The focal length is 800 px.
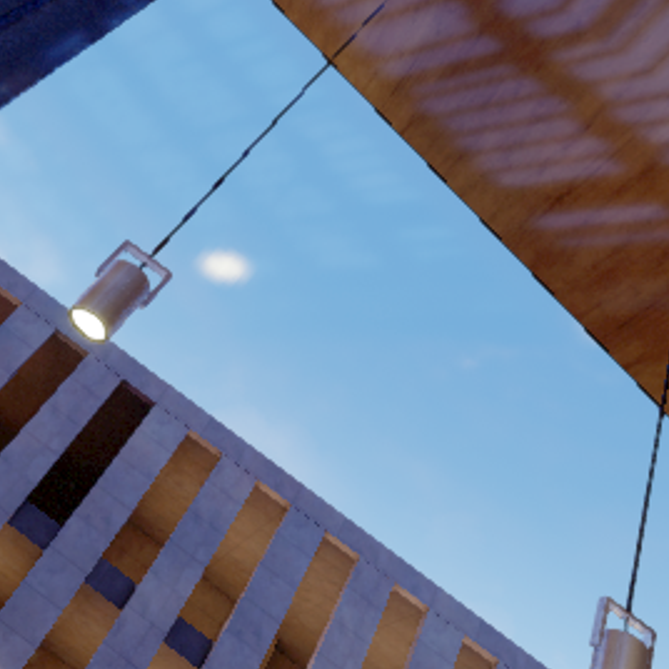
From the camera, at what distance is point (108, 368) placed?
19.0 m

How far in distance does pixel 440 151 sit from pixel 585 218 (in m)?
1.04

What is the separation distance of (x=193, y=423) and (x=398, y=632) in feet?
25.0

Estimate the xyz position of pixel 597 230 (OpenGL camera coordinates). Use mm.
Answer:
(1565, 659, -4927)

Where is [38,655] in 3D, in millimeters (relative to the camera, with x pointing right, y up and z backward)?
(-7986, -8350, -22082)

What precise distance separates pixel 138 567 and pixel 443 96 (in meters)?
21.9

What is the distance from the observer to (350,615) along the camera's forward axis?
19.1 meters

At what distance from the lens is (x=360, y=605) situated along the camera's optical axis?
761 inches

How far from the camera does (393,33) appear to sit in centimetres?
508

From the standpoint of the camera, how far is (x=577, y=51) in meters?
4.42

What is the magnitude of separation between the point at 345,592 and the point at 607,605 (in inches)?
675

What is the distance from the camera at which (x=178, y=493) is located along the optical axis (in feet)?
71.7

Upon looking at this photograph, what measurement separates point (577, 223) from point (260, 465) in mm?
15520

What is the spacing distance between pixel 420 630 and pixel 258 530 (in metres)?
4.54

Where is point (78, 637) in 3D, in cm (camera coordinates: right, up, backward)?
(-628, -715, -2004)

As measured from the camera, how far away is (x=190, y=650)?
689 inches

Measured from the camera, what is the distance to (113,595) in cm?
1724

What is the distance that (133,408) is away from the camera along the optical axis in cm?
1979
